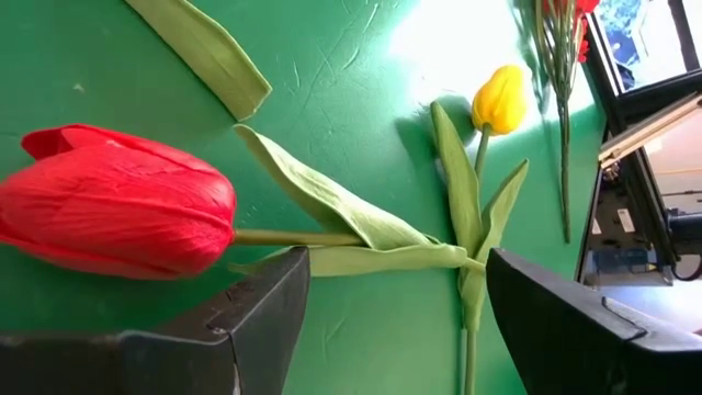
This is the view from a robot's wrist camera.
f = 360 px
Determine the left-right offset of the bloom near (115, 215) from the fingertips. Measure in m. 0.061 m to the left.
